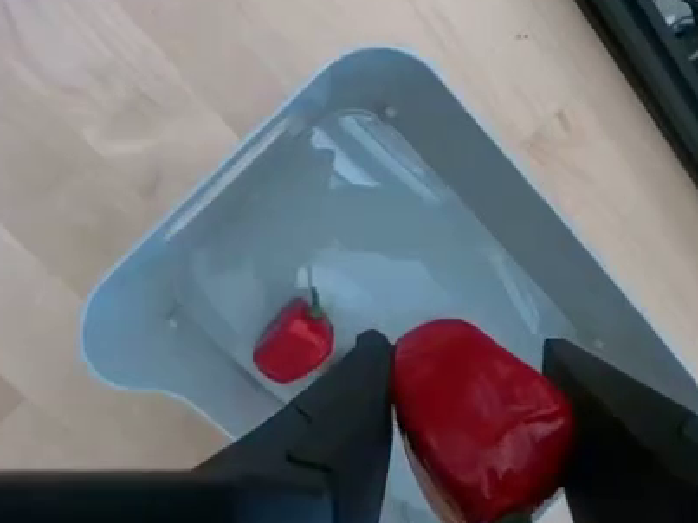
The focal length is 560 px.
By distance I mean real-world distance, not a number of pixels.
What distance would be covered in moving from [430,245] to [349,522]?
0.673ft

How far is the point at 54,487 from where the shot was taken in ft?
0.121

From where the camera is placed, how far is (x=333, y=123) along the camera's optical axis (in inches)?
9.77

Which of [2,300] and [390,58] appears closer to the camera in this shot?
[390,58]

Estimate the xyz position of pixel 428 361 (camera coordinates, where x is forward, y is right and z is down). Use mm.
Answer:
(91, 13, 16)

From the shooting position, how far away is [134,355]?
7.70 inches

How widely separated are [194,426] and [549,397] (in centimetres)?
21.8

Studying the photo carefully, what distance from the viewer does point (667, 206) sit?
0.274m

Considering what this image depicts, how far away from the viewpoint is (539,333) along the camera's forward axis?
272mm

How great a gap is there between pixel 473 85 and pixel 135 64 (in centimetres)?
14.5

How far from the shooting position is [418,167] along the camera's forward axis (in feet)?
0.838

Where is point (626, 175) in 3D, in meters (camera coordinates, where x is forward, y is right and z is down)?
(0.269, 0.141, -0.044)

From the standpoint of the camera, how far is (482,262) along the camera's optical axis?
26.5 cm

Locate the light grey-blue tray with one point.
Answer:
[194,243]

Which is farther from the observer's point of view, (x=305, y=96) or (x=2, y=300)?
(x=2, y=300)

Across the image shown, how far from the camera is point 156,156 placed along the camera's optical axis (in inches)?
9.80

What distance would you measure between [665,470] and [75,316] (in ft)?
0.812

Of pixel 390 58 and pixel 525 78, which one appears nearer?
pixel 390 58
